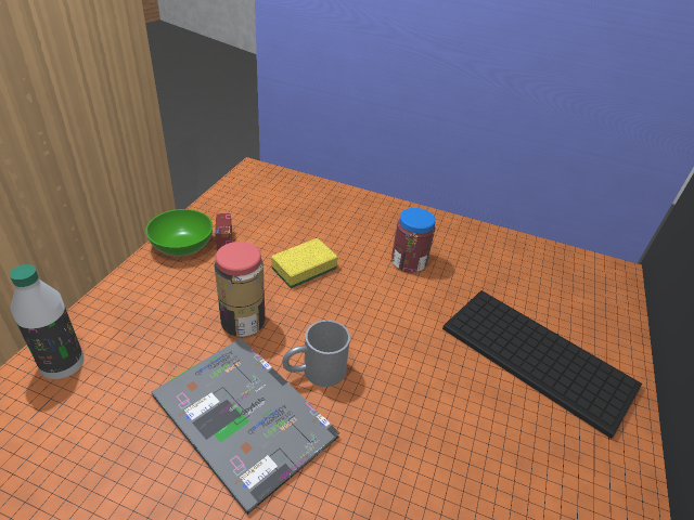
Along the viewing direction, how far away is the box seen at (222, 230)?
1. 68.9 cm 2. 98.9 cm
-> 2
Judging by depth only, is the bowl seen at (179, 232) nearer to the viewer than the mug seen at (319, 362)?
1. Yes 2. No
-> 2
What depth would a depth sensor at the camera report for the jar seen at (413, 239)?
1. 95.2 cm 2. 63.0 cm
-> 1
